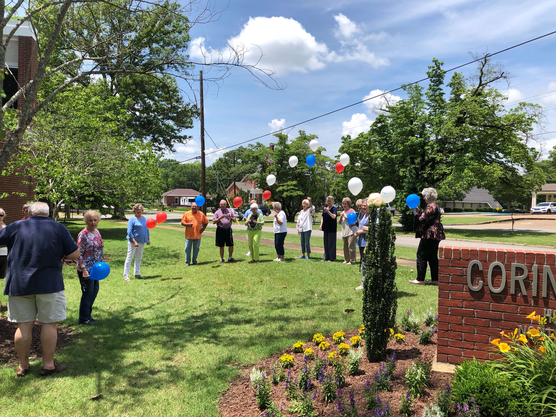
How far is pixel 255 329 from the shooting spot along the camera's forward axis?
4.98m

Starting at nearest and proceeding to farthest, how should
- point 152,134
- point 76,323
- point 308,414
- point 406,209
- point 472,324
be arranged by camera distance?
1. point 308,414
2. point 472,324
3. point 76,323
4. point 406,209
5. point 152,134

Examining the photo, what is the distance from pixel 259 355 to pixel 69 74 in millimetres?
8496

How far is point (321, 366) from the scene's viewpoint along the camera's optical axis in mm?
3436

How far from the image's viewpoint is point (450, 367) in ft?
11.4

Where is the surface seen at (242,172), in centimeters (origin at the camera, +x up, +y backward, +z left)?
(429, -4022, 421)

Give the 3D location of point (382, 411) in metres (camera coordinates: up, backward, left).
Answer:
(-1.59, -2.67, -0.82)

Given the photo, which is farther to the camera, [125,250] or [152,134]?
[152,134]

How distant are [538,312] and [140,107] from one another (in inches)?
1281

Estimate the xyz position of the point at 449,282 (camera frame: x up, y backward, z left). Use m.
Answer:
(-0.76, -3.49, -1.75)

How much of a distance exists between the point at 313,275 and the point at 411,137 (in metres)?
19.1

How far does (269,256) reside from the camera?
11.2m

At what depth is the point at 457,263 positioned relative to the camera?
3.45 metres

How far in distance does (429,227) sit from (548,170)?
8349cm

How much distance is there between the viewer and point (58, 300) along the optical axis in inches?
152

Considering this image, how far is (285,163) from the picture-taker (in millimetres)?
35125

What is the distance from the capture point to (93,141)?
1044 centimetres

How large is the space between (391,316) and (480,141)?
78.0 ft

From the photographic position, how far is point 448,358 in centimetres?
351

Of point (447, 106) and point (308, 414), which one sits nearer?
point (308, 414)

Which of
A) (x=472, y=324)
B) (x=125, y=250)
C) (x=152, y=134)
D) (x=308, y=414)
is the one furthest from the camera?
(x=152, y=134)

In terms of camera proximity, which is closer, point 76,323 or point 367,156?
point 76,323

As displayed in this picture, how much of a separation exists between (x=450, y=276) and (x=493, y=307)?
459 mm
